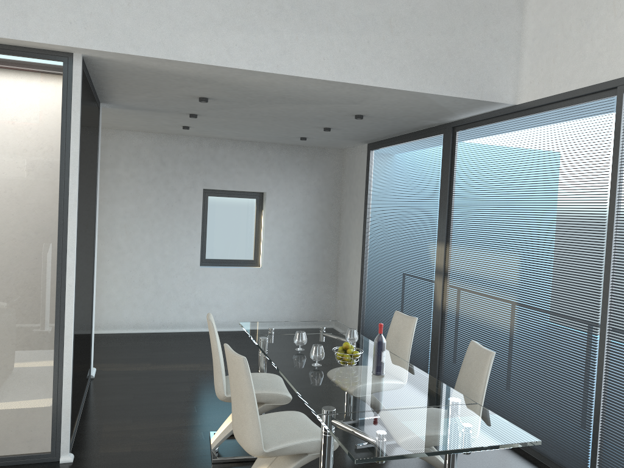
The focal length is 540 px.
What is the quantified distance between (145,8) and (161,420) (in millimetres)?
3099

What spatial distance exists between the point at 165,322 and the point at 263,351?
13.0ft

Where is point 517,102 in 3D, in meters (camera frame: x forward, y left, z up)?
(4.37, -1.66, 1.07)

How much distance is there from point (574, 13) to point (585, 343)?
230 cm

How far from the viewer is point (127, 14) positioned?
136 inches

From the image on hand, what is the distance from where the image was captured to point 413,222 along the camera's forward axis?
599 cm

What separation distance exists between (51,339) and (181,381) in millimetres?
2015

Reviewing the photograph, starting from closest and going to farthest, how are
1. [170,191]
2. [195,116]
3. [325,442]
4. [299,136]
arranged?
[325,442]
[195,116]
[299,136]
[170,191]

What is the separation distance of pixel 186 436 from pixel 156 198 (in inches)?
156

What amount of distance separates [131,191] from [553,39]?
5346 mm

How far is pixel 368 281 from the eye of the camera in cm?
703

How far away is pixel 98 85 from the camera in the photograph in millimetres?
4452

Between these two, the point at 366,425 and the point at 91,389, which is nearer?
the point at 366,425

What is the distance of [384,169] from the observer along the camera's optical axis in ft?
22.2

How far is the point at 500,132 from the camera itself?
15.1 ft

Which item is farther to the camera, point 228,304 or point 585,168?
point 228,304

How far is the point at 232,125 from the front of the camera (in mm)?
6263

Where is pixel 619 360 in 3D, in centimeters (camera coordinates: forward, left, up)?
(336, -191, -79)

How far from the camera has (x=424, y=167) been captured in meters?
5.80

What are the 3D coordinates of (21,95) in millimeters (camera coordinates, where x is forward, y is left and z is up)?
(3430, 1847, 880)

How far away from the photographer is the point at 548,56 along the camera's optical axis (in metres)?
4.06

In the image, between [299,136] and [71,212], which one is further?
[299,136]

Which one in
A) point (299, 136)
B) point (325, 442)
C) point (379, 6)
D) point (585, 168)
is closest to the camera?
point (325, 442)
